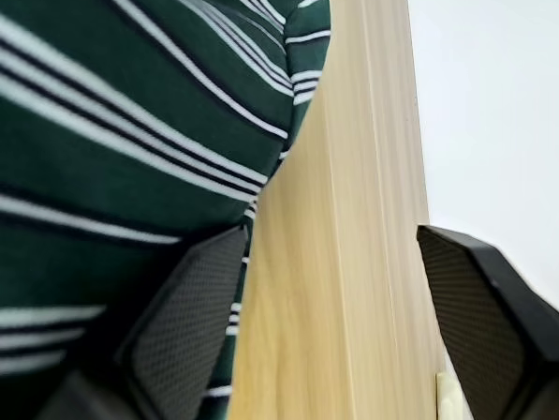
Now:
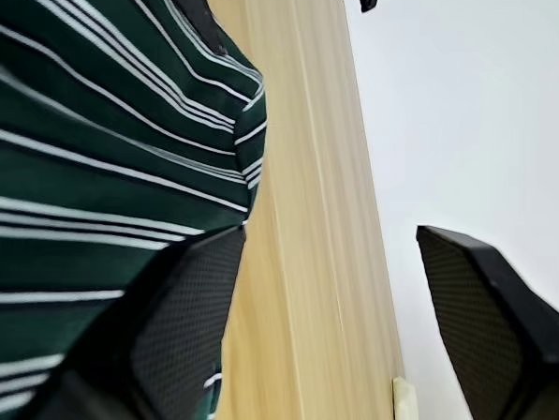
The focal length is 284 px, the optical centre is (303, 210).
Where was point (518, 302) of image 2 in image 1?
on the gripper
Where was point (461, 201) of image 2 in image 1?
[548, 185]
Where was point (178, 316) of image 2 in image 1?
on the gripper
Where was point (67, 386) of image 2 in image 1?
on the gripper
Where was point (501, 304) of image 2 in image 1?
on the gripper
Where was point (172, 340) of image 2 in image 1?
on the gripper
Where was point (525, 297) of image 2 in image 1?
on the gripper
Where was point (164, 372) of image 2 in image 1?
on the gripper
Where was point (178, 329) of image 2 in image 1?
on the gripper
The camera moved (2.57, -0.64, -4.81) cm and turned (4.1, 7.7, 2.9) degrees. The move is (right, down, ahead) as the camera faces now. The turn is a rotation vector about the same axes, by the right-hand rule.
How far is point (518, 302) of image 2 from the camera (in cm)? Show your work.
Same point in image 1: it moves with the camera, so can't triangulate
Estimated depth ~ 5.7 cm
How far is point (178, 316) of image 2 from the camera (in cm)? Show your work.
Same point in image 1: it moves with the camera, so can't triangulate
Estimated depth ~ 6.3 cm
